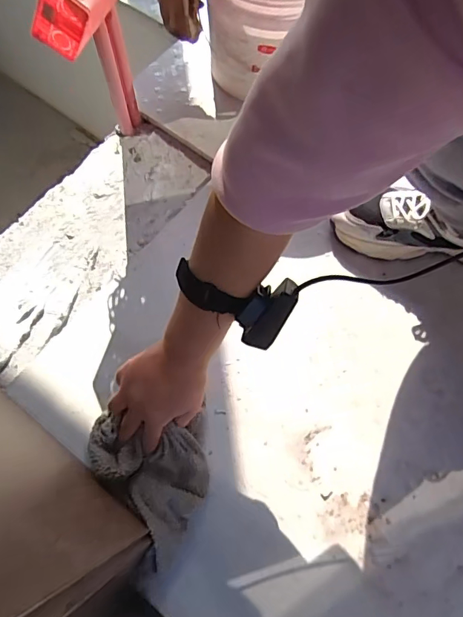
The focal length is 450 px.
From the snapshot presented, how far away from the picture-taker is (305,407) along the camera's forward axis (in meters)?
0.57

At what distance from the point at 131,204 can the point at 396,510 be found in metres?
0.55

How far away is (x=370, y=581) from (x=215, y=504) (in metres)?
0.19

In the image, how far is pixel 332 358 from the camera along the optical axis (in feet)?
1.95

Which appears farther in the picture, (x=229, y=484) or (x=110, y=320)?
(x=110, y=320)

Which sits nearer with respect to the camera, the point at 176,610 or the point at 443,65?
the point at 443,65

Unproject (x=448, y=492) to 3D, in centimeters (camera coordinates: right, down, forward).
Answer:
(25.3, 21.5, 54.1)

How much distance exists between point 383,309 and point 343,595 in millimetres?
343

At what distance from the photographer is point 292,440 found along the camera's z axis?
1.824ft

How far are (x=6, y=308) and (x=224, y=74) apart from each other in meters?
0.49

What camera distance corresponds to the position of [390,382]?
1.918 ft

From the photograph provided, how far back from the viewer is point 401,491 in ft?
1.77

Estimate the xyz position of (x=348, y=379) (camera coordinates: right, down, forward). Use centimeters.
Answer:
(14.9, 8.9, 58.5)

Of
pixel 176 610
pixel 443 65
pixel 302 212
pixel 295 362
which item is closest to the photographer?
pixel 443 65

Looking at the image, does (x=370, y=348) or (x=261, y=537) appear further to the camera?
(x=370, y=348)

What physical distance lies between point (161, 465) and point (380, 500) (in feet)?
0.84

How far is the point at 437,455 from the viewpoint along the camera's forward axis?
55.6 centimetres

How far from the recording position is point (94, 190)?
0.69m

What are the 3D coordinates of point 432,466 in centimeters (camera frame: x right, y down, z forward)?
(24.0, 18.8, 55.2)

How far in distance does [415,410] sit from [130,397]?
349 mm

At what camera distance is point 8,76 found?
59.12 inches

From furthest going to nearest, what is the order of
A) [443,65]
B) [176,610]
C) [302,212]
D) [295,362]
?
[295,362] → [176,610] → [302,212] → [443,65]

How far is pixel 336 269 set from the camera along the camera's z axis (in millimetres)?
643
